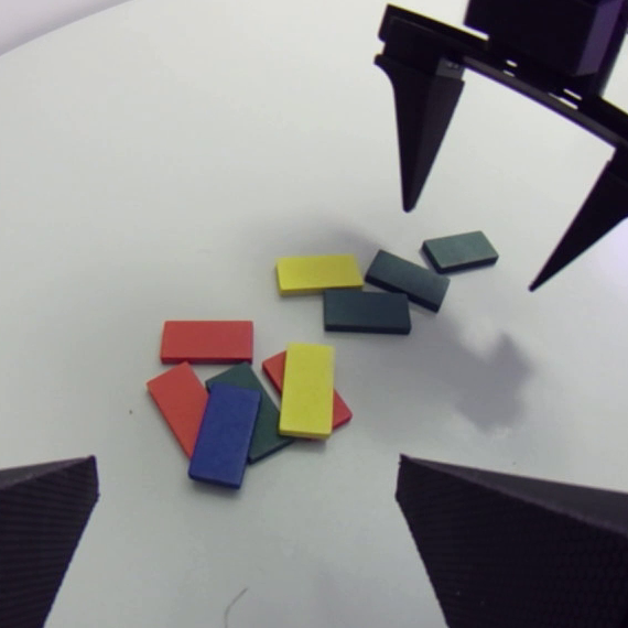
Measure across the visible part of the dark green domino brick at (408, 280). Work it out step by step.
Actual span ≈ 4.1 cm
Edge pixels: (371, 264), (443, 295)
Apparent span = sqrt((443 - 371)^2 + (295 - 264)^2) = 78 px
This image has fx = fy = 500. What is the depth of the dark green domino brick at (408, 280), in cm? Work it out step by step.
Depth = focal length * actual span / apparent span = 500 * 4.1 / 78 = 26.3 cm
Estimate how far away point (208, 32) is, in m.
0.44
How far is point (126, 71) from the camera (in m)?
0.39
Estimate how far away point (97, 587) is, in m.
0.17
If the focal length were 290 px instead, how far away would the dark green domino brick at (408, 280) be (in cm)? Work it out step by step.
Depth = focal length * actual span / apparent span = 290 * 4.1 / 78 = 15.2 cm
